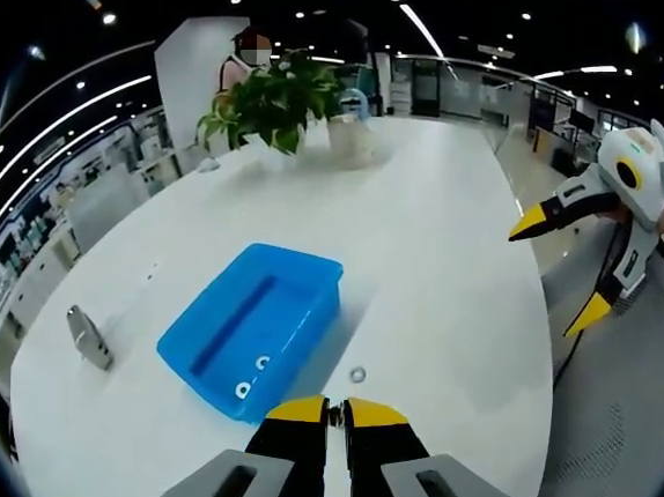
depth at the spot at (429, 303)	0.248m
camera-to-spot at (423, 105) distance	5.057m
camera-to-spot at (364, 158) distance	0.607m
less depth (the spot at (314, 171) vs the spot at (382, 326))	The spot at (382, 326)
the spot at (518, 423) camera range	0.123m
